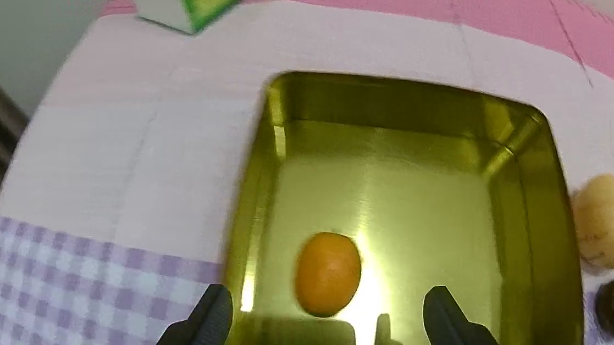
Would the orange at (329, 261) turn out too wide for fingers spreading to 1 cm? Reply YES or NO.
YES
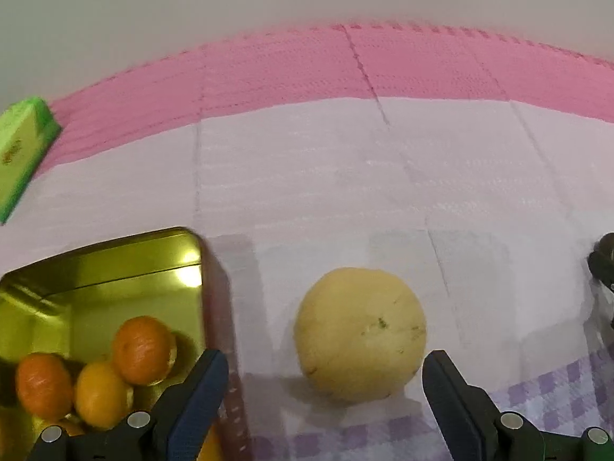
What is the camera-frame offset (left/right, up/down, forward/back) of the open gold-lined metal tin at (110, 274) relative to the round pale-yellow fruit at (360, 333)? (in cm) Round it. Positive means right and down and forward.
[-15, -2, +5]
